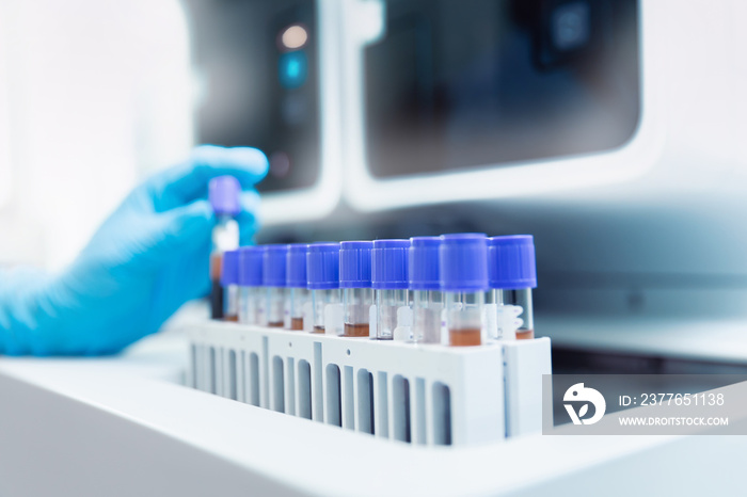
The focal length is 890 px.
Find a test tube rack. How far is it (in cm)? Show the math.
Location: (377, 382)
Opposite edges: (191, 359), (540, 401)
Span in pixels = √((540 − 191)² + (401 − 359)²) = 352 px
Physical span ≈ 12.8 cm
Distance from the camera = focal length × physical span ÷ span in pixels = 890 × 12.8 ÷ 352 = 32.4 cm
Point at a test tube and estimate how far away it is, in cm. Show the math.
Location: (222, 233)
Opposite edges: (216, 318), (227, 176)
Span in pixels = √((227 − 216)² + (318 − 176)²) = 142 px
Physical span ≈ 7.5 cm
Distance from the camera = focal length × physical span ÷ span in pixels = 890 × 7.5 ÷ 142 = 47.0 cm
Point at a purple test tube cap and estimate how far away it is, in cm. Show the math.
Location: (463, 262)
Opposite edges: (463, 233), (463, 291)
Span in pixels = 291 − 233 = 58 px
Physical span ≈ 2.1 cm
Distance from the camera = focal length × physical span ÷ span in pixels = 890 × 2.1 ÷ 58 = 32.2 cm
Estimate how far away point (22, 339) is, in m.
0.51
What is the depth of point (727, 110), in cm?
39.1
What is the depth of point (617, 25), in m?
0.42
